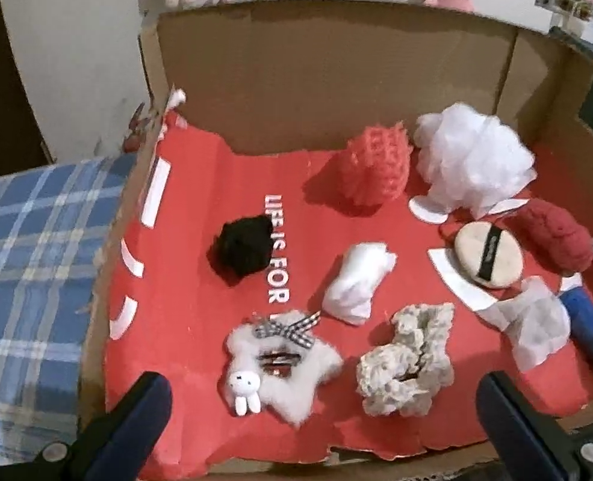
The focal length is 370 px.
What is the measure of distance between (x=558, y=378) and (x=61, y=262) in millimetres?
363

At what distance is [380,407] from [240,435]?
0.07 meters

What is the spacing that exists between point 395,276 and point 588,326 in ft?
0.47

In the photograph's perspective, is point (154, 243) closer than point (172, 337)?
No

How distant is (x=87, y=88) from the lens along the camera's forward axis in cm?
106.1

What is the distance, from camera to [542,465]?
2.21 inches

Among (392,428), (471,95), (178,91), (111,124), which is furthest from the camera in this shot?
(111,124)

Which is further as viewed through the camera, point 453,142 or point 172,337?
point 453,142

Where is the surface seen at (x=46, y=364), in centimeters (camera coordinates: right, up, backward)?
(-16.5, -7.6, -19.1)

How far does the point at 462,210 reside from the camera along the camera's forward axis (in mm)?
275

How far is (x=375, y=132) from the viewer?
0.24 m

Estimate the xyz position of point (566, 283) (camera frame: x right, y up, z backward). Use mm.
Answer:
(205, -29, -225)

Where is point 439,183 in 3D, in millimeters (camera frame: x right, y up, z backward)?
(106, 44, -261)

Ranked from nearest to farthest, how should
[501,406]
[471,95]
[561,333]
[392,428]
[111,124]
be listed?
[501,406], [392,428], [561,333], [471,95], [111,124]

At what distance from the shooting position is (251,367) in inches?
6.97

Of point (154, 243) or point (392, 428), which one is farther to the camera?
point (154, 243)

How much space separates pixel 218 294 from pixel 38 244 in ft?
0.60

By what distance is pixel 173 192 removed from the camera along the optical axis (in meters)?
0.24

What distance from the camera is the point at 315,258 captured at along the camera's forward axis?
0.795ft

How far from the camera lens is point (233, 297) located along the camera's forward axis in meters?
0.22

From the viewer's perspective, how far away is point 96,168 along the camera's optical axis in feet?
1.07

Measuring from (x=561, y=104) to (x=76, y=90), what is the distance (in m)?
1.36

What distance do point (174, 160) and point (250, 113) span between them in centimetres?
7.5
